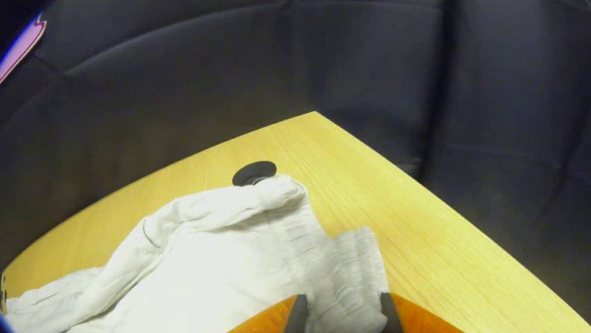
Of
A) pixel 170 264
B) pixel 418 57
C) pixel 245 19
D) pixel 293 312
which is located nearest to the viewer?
pixel 293 312

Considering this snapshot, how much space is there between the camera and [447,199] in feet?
1.39

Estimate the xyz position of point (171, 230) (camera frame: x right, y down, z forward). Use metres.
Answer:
(-0.116, 0.062, 0.205)

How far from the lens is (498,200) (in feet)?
1.12

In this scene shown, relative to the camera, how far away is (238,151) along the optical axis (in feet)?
1.21

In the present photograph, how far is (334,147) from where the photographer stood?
0.32 m

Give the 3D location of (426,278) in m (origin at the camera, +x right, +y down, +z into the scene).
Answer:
(0.090, 0.089, 0.143)

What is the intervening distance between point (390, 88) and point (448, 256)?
34.6 cm

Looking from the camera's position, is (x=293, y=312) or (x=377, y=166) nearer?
(x=293, y=312)

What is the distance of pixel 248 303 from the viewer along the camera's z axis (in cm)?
14.7

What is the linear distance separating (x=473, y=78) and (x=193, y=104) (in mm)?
436

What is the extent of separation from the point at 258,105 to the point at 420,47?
0.961 feet

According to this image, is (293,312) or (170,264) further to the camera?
(170,264)

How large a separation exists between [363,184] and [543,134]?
1.042 feet

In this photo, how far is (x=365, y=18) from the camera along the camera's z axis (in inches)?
11.55

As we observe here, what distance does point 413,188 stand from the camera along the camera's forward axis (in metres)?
0.23

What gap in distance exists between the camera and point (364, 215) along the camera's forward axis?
21.4cm
